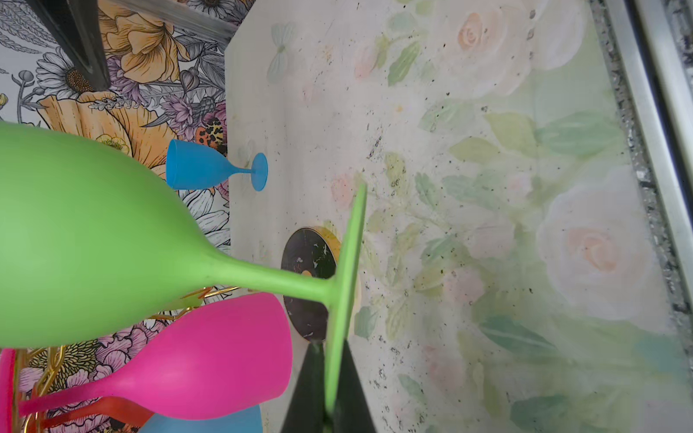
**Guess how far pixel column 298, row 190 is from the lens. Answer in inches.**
From the viewpoint of this photo, pixel column 298, row 190 is 19.1 inches away.

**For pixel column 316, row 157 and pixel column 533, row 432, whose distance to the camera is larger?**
Of pixel column 316, row 157 and pixel column 533, row 432, the one sitting further away is pixel column 316, row 157.

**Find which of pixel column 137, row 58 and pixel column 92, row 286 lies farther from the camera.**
Given pixel column 137, row 58 and pixel column 92, row 286, the farther one from the lens is pixel column 137, row 58.

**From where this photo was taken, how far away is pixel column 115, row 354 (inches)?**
The camera depth at pixel column 115, row 354 is 22.2 inches.

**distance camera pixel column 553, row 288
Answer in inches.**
The depth of pixel column 553, row 288 is 9.3 inches.

